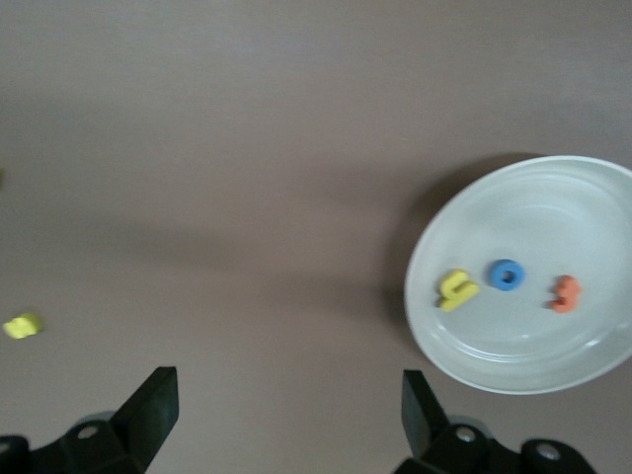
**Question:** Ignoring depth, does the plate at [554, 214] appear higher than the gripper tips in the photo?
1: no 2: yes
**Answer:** 2

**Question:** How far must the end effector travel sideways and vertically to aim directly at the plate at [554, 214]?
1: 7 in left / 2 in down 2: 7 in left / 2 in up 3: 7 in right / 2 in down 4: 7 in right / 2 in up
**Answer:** 4

